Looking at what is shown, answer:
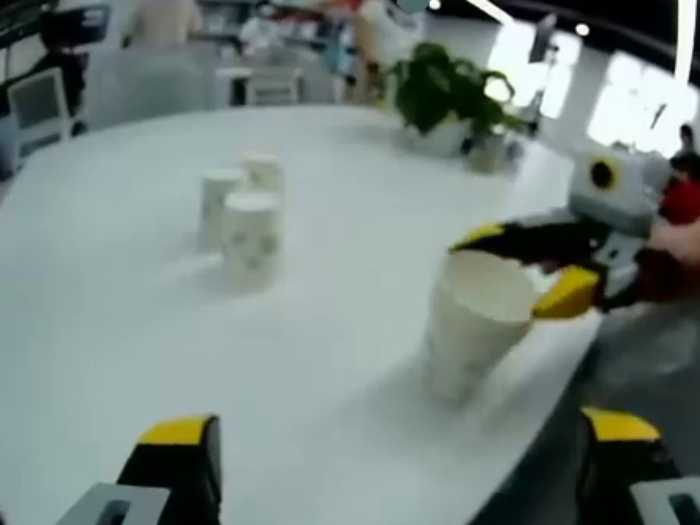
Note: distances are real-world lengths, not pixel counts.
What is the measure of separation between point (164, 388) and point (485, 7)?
5.91m

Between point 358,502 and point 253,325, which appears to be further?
point 253,325

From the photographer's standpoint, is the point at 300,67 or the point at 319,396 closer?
the point at 319,396

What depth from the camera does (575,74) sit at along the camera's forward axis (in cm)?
354.5

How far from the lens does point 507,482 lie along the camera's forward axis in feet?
0.58

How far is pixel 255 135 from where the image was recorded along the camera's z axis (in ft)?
2.50

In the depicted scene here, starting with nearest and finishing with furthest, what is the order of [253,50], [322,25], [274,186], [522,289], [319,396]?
1. [522,289]
2. [319,396]
3. [274,186]
4. [253,50]
5. [322,25]

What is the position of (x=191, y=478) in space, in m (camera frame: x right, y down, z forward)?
(-0.044, 0.056, 0.067)

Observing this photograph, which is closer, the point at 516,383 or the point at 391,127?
the point at 516,383

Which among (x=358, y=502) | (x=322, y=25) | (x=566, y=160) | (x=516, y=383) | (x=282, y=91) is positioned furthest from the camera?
(x=322, y=25)

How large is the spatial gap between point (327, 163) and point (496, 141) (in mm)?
442

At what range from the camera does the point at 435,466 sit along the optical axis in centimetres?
19.0

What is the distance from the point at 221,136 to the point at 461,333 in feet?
2.48

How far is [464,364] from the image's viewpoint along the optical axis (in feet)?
0.68

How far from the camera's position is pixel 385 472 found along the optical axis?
0.18m

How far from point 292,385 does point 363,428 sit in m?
0.06

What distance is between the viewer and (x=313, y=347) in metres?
0.27

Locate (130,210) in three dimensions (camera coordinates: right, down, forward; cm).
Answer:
(-32.4, -7.9, 40.7)

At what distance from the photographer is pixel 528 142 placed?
1554mm

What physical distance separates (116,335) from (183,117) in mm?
911

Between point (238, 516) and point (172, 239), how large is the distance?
31.5 centimetres

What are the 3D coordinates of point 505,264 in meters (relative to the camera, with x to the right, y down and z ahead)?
(0.112, 0.001, 0.223)

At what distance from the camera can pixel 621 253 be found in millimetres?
181
